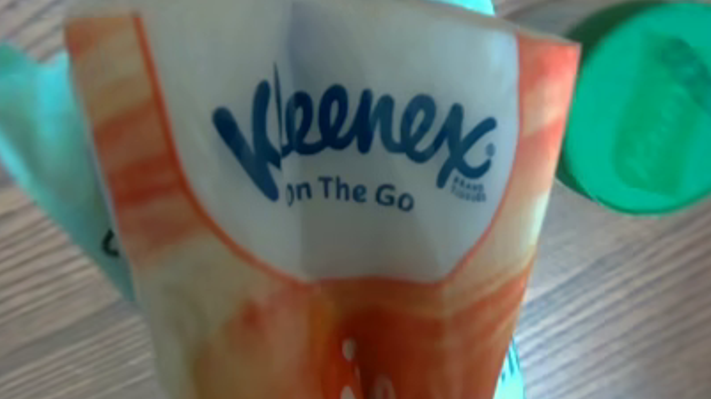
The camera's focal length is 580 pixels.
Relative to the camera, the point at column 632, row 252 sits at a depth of 29.5cm.
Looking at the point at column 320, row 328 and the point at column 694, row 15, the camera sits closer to the point at column 320, row 328.
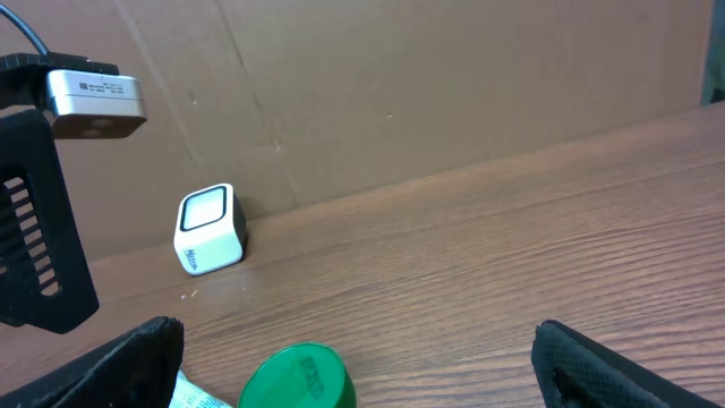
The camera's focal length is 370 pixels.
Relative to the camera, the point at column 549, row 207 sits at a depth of 44.0cm.
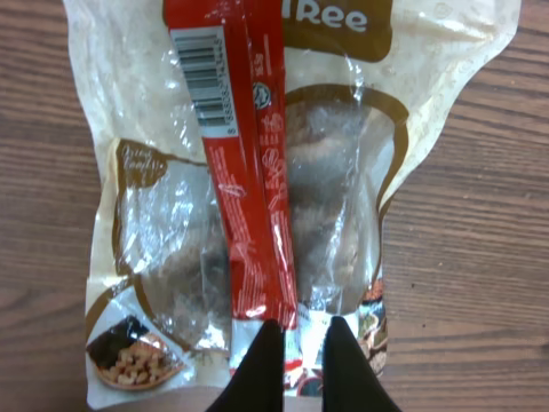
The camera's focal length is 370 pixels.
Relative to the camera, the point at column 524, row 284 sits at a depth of 18.4cm.
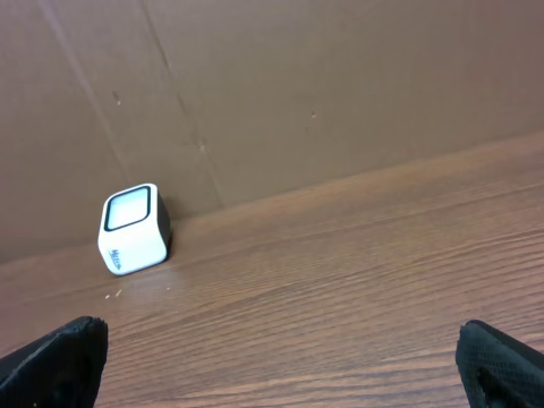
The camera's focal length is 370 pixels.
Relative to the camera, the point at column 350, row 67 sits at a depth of 54.2cm.
